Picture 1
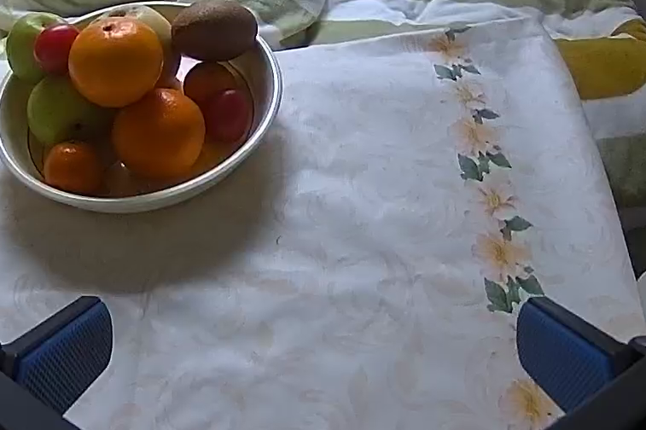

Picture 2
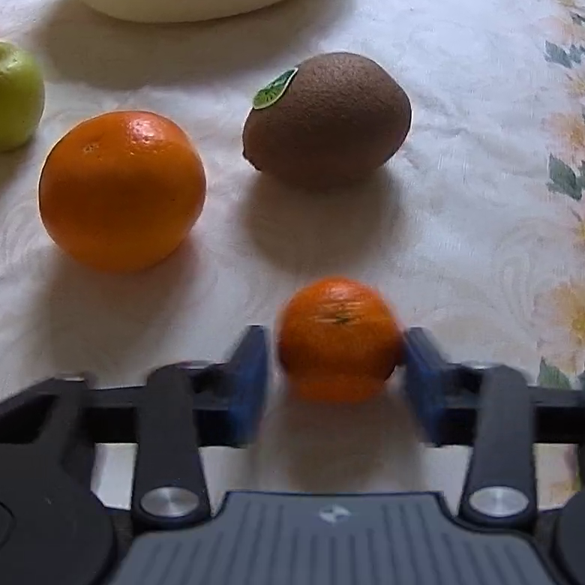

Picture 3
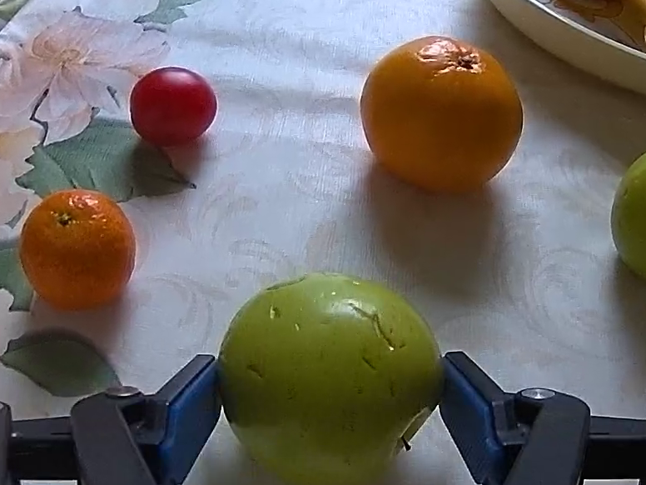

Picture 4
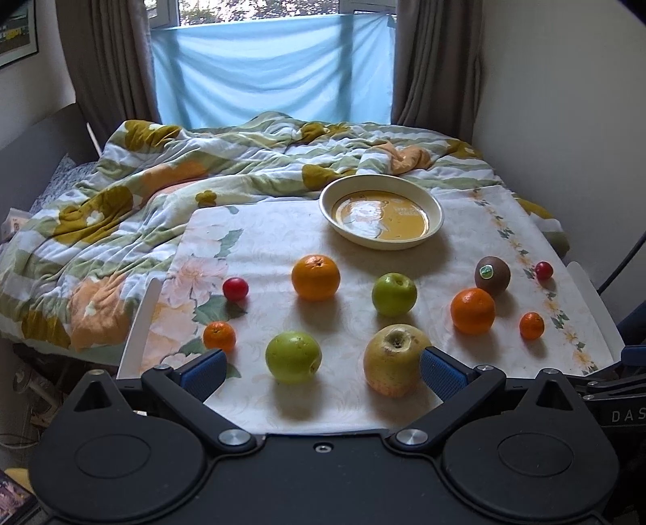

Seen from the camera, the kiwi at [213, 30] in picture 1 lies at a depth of 39.3 cm.
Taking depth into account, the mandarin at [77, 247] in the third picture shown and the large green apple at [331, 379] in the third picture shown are 8.6 cm apart.
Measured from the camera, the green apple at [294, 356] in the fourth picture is 25.8 cm away.
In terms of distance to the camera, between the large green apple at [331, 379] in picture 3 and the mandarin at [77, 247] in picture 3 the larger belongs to the mandarin.
